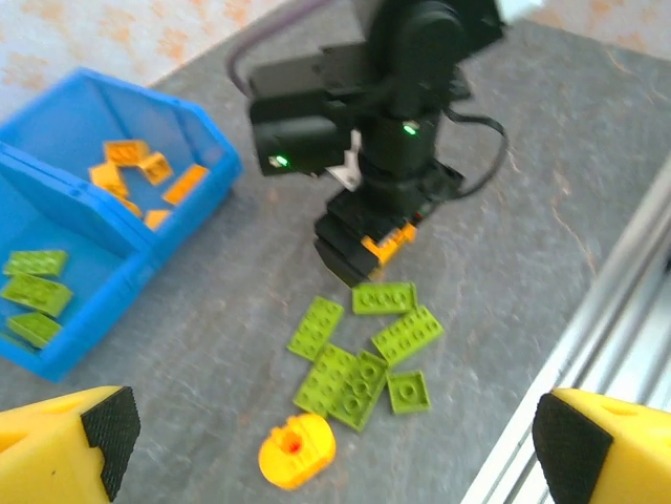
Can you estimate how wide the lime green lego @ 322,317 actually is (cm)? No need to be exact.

I'd say 3 centimeters.

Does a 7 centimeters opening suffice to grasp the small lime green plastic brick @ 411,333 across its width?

yep

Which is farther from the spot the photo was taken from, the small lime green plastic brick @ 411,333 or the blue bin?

The blue bin is more distant.

